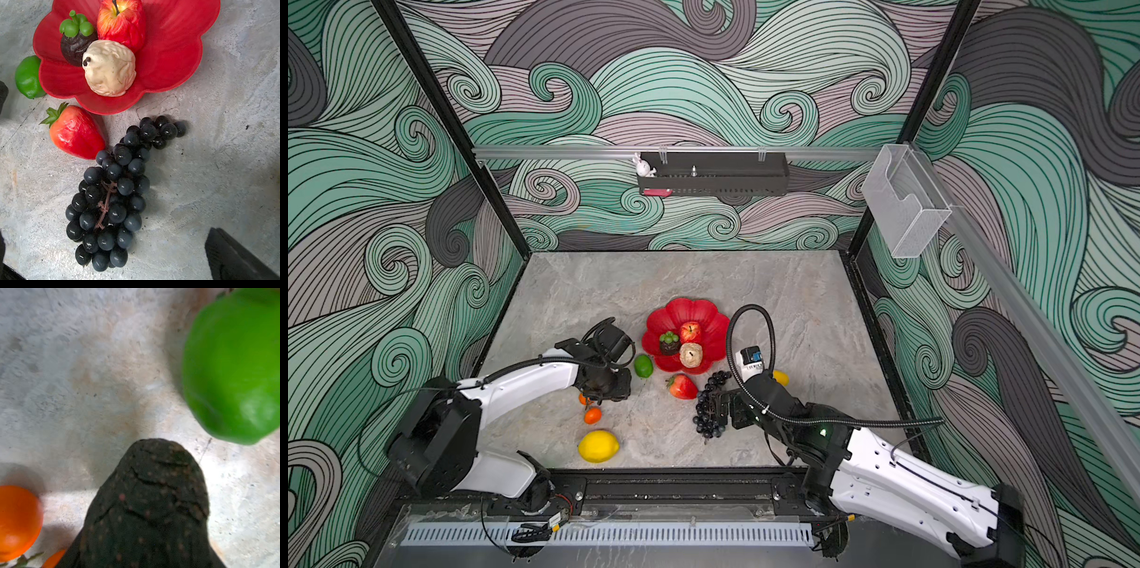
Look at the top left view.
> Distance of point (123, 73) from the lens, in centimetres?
About 24 centimetres.
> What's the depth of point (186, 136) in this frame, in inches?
About 10 inches.
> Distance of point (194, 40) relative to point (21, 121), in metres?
About 0.28 metres.
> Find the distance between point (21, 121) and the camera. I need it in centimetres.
About 31 centimetres.
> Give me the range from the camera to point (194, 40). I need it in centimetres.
About 25 centimetres.
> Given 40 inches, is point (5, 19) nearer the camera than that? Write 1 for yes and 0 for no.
1
